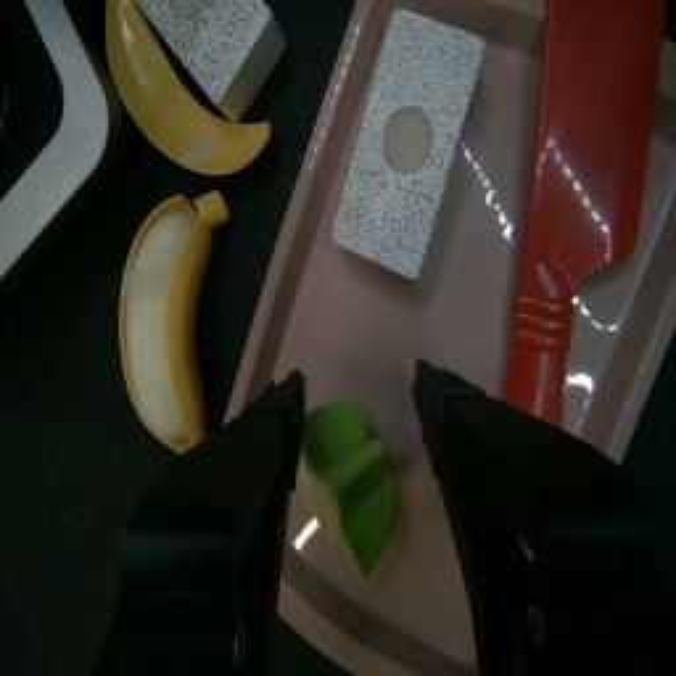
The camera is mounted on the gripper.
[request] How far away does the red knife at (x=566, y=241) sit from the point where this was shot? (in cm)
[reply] 15.6 cm
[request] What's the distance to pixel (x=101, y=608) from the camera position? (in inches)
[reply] 8.5 in
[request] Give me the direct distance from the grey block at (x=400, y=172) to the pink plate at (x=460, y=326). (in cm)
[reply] 5.4 cm
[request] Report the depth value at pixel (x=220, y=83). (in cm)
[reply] 17.2 cm
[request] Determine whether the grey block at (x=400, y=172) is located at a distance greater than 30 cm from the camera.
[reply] no
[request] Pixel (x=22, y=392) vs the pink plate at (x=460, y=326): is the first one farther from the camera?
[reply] yes
